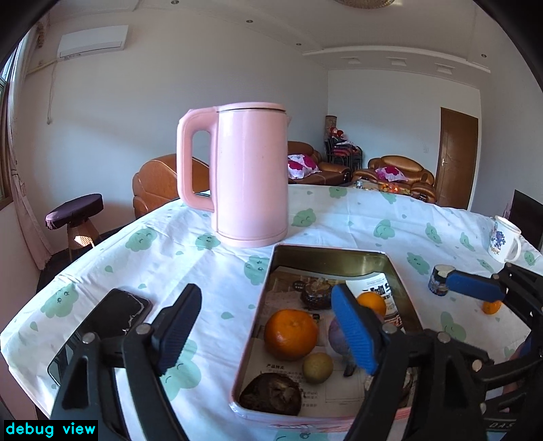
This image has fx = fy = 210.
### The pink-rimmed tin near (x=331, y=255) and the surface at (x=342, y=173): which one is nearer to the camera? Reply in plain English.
Of the pink-rimmed tin near (x=331, y=255) and the surface at (x=342, y=173), the one in front from the camera's view is the pink-rimmed tin near (x=331, y=255).

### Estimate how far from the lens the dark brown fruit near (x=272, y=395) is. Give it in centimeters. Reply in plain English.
The dark brown fruit near (x=272, y=395) lies at roughly 10 cm from the camera.

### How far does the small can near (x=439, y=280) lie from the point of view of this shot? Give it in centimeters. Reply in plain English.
By my estimate, the small can near (x=439, y=280) is 21 cm from the camera.

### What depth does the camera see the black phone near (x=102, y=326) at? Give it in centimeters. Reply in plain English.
The black phone near (x=102, y=326) has a depth from the camera of 16 cm.

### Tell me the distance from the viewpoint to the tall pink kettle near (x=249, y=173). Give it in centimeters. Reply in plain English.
The camera is separated from the tall pink kettle near (x=249, y=173) by 30 cm.

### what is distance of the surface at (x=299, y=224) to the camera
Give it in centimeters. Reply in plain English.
The surface at (x=299, y=224) sits 42 cm from the camera.

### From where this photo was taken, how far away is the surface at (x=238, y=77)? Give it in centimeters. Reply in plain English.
In camera coordinates, the surface at (x=238, y=77) has a depth of 234 cm.

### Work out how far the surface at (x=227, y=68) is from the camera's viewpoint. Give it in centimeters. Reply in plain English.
Seen from the camera, the surface at (x=227, y=68) lies at a depth of 216 cm.

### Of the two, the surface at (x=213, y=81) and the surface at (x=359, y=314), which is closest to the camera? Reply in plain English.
Between the surface at (x=213, y=81) and the surface at (x=359, y=314), the one closer to the camera is the surface at (x=359, y=314).

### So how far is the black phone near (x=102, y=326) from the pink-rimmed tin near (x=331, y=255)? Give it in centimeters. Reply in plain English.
Measured point to point, the black phone near (x=102, y=326) and the pink-rimmed tin near (x=331, y=255) are 29 cm apart.

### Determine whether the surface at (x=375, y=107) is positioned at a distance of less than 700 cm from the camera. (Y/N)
Y

